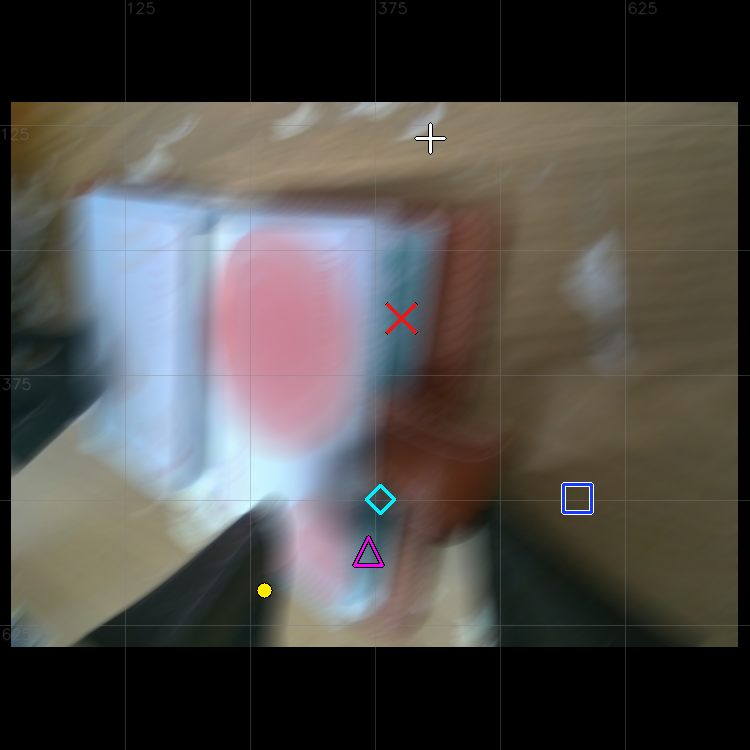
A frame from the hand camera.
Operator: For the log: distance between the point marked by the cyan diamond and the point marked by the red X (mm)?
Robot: 41 mm.
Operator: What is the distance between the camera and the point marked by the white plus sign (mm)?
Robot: 91 mm.
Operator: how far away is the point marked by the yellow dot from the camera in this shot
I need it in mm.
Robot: 87 mm.
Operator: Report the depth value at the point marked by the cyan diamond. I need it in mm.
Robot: 100 mm.
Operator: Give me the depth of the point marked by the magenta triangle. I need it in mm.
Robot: 105 mm.
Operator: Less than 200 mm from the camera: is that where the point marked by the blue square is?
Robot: Yes.
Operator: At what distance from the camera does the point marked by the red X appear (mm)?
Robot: 91 mm.
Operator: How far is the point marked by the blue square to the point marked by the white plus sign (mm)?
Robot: 78 mm.
